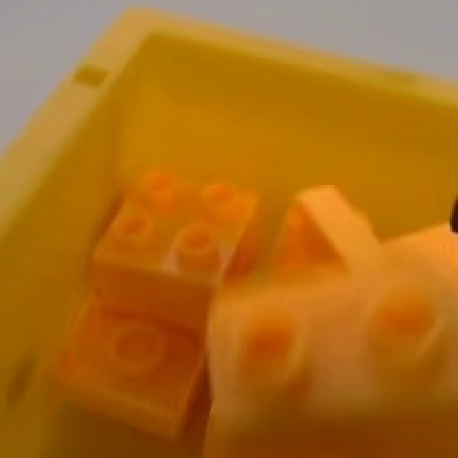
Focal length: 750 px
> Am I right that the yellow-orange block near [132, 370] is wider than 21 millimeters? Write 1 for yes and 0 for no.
1
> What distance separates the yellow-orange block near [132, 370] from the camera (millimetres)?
172 millimeters
